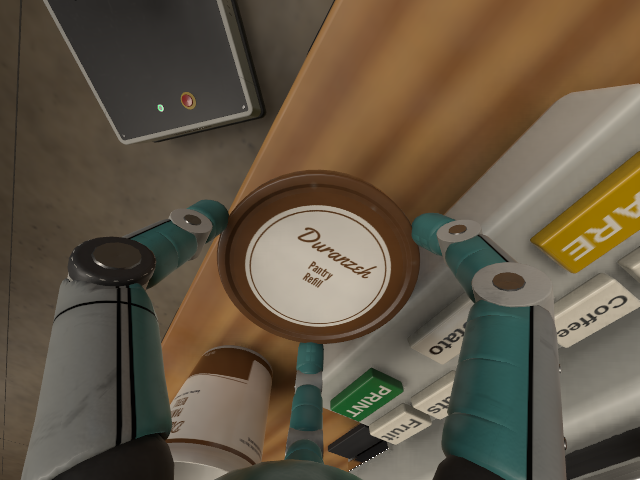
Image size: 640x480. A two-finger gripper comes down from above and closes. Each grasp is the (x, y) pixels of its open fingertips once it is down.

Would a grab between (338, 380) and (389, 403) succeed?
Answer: Yes

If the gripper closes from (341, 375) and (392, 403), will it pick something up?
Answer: Yes

